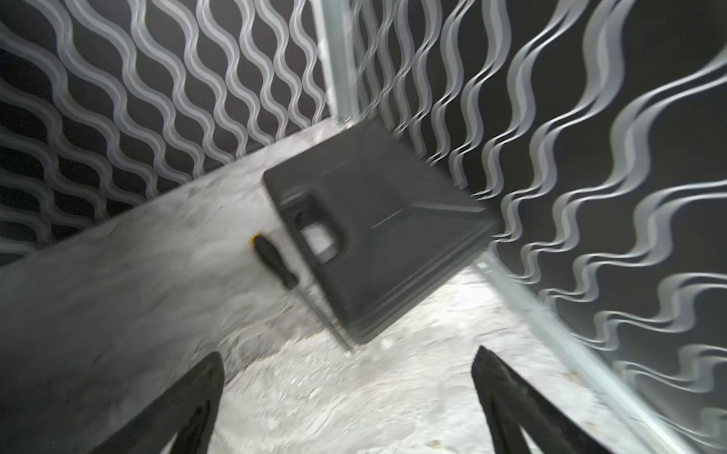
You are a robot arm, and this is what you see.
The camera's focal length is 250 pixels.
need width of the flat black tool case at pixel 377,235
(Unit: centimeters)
18.8 centimeters.
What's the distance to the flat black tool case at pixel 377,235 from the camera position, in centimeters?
26.8 centimeters.
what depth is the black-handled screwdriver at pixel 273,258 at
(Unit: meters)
0.315 meters.
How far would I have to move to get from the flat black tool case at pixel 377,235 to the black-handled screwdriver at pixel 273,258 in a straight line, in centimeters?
13.7 centimeters.
